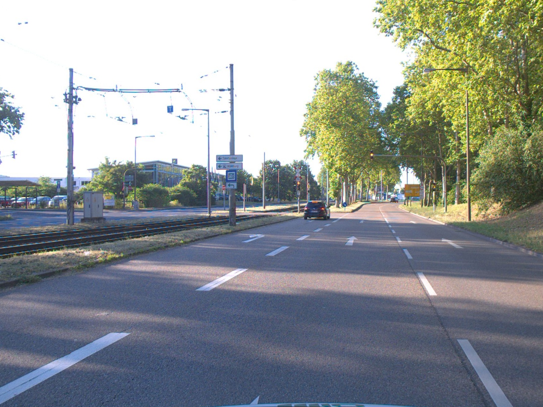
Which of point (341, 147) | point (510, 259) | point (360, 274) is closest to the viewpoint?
point (360, 274)

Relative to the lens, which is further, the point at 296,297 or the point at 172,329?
the point at 296,297

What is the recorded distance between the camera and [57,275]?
35.2 ft

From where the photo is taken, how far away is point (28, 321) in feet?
22.4

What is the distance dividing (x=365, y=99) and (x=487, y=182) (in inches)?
1848

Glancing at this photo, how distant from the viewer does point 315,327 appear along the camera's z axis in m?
6.58

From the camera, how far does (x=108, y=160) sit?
8075 cm

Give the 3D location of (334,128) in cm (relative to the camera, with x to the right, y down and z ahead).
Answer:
(852, -968, 7333)

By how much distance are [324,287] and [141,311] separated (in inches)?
133

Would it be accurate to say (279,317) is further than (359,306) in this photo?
No

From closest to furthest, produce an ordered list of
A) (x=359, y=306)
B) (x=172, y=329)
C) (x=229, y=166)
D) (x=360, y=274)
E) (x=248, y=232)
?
(x=172, y=329)
(x=359, y=306)
(x=360, y=274)
(x=248, y=232)
(x=229, y=166)

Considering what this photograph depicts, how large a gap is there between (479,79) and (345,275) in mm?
28479

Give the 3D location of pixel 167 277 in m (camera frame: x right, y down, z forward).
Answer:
(-1.98, 1.35, 10.50)

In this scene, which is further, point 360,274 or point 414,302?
point 360,274

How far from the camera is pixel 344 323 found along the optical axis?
6733 mm

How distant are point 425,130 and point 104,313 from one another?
7266 cm

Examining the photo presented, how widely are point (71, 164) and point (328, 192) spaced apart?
5208 cm

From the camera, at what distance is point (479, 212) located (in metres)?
42.8

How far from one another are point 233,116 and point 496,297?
21383 mm

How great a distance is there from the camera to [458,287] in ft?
31.3

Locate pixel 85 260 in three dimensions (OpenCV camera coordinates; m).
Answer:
(-4.14, 1.20, 12.37)

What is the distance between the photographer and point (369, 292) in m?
9.01

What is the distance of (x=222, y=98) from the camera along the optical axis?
27515mm
